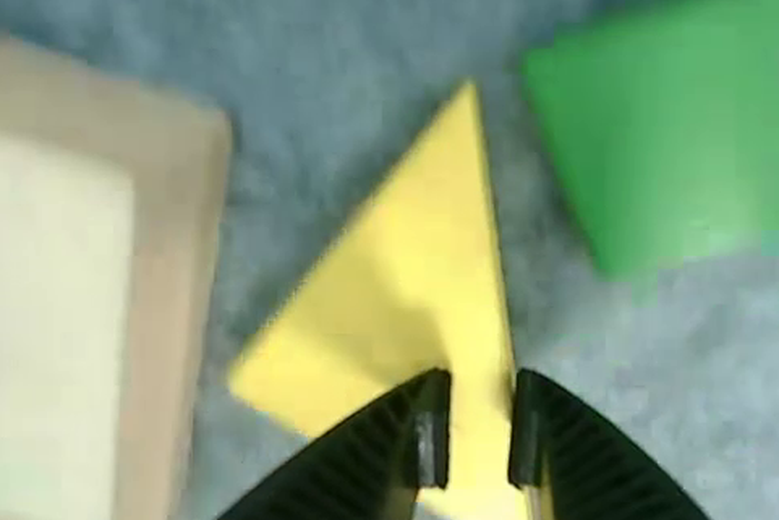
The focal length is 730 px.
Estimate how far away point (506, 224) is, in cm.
10.7
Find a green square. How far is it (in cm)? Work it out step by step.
Pixel: (687, 109)
Opposite edges: (655, 3), (735, 249)
Apparent size = sqrt((735 - 655)**2 + (249 - 3)**2) = 259 px
True size ~ 3.3 cm
Distance from the camera = focal length * true size / apparent size = 730 * 3.3 / 259 = 9.3 cm
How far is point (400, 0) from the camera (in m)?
0.091
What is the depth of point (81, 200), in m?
0.108
